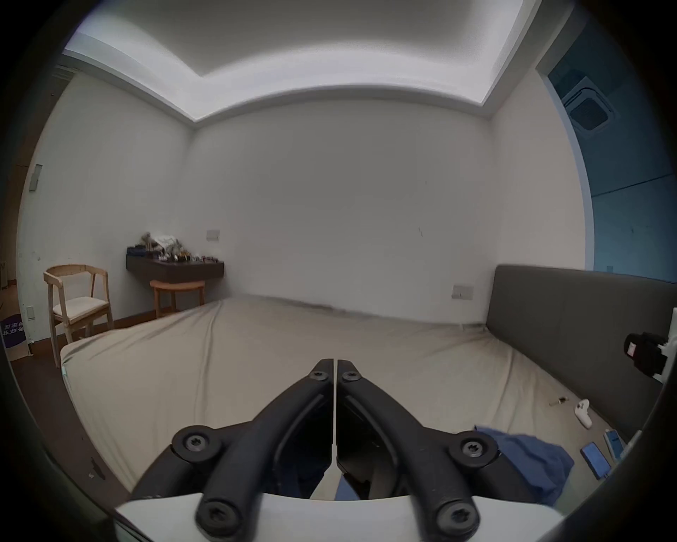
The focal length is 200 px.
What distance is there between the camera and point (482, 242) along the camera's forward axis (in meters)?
1.262

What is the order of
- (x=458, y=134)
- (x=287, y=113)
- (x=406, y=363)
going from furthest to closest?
(x=287, y=113), (x=458, y=134), (x=406, y=363)

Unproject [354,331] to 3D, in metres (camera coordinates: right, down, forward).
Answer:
(0.085, 0.332, 1.086)

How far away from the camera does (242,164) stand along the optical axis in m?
1.562

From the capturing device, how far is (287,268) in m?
1.532

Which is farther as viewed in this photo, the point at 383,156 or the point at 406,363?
the point at 383,156

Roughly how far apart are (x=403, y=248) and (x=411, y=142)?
0.874 metres

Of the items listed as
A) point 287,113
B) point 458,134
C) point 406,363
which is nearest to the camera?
point 406,363

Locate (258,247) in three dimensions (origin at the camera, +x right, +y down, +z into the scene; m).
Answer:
(-0.661, -0.203, 1.568)

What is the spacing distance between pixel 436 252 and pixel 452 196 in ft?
1.479

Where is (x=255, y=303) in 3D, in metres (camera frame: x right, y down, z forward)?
(-0.605, 0.229, 1.364)

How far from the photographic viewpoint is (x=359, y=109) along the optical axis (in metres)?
1.352

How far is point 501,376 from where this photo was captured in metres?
0.586

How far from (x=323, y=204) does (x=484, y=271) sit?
1338 millimetres

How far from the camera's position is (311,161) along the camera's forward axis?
1451 mm

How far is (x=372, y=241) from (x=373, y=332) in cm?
64.5

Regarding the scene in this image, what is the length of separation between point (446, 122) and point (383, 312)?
1684 mm

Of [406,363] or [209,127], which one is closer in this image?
[406,363]

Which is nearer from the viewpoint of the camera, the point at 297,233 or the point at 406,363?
the point at 406,363

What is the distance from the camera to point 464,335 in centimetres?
109.8

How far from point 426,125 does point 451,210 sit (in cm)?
76.7

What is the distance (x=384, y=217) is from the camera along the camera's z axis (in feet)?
4.540

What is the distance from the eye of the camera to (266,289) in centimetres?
157.9
